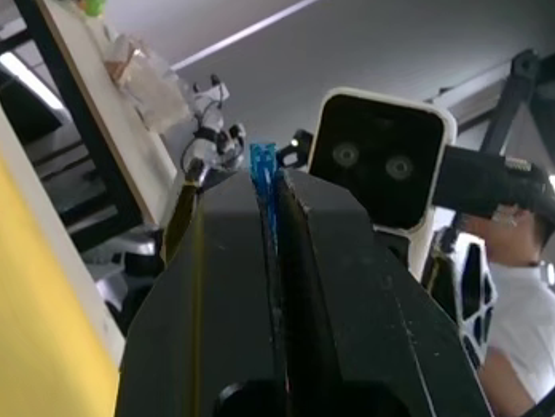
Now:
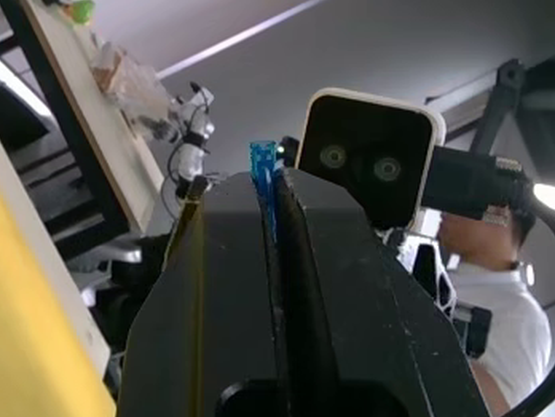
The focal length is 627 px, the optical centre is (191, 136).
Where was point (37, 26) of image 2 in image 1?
[50, 20]
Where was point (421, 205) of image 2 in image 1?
[432, 203]
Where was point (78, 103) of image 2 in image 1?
[92, 96]
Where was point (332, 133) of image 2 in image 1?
[344, 131]
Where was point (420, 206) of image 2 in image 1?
[430, 205]
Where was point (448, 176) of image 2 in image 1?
[459, 175]
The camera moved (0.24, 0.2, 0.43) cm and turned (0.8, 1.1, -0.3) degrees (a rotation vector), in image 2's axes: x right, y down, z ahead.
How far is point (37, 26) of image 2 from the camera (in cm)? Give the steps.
Match in image 1: (50, 20)
Lens distortion: small
Corrected for the turn = (50, 20) rotated by (-0.8, -1.1, 0.3) degrees = (38, 28)
Disparity in y = 28 - 26 = 2 px, too small to triangulate
Depth by eye: about 134.0 cm
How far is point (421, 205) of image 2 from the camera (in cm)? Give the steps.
Match in image 1: (432, 203)
Lens distortion: small
Corrected for the turn = (432, 203) rotated by (-0.8, -1.1, 0.3) degrees = (418, 213)
Disparity in y = 213 - 205 = 8 px, too small to triangulate
Depth by eye: about 20.1 cm
